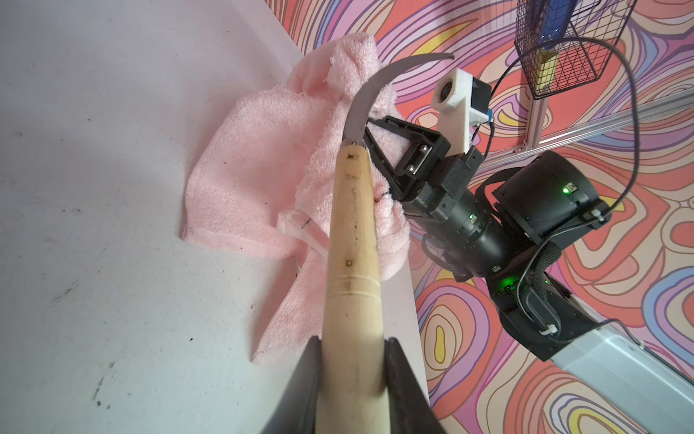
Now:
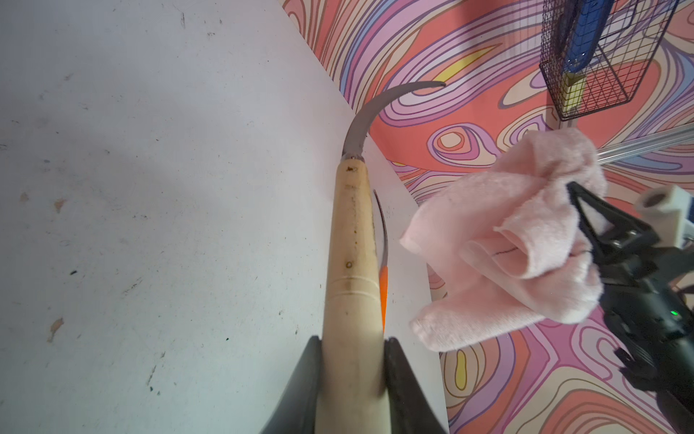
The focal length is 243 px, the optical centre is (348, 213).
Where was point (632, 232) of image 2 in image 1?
moved
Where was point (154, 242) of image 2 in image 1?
[92, 239]
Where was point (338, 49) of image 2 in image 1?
[309, 22]
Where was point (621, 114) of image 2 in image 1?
[589, 93]
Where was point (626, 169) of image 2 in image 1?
[591, 148]
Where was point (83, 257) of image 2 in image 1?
out of view
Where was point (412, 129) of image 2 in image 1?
hidden
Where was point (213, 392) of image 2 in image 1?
[176, 397]
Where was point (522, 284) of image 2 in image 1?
moved
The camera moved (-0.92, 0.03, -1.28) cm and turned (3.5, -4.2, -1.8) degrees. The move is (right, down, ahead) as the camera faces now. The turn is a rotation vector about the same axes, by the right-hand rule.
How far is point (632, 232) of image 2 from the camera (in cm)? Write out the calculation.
Same point in image 1: it moved, so can't triangulate
Estimated depth ≈ 24.4 cm
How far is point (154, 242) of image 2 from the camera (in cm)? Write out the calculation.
Same point in image 1: (92, 239)
Lens distortion: small
Without the rotation = (92, 239) rotated by (-3.5, 4.2, 1.8) degrees = (124, 244)
Parallax in x = 124 − 154 = -30 px
Pixels from centre = 124 − 348 = -224 px
Depth = (focal length × move right − pixels from centre × move ahead) / parallax = (243 × (-0.92) − (-224) × (-1.28)) / (-30) = (-223.56 − 286.72) / (-30) = -510.28 / (-30) = 17.0 cm
